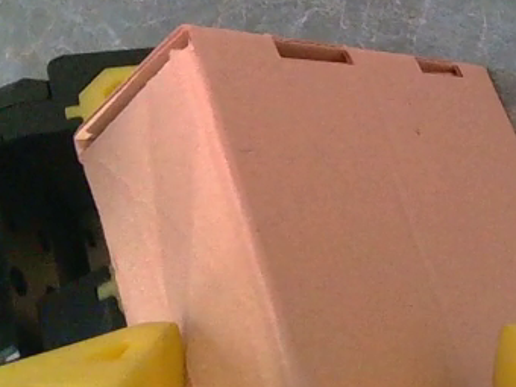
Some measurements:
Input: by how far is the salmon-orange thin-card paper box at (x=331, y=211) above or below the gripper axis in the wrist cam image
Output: 17 millimetres up.
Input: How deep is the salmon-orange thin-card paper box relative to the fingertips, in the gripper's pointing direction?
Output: 13 millimetres.
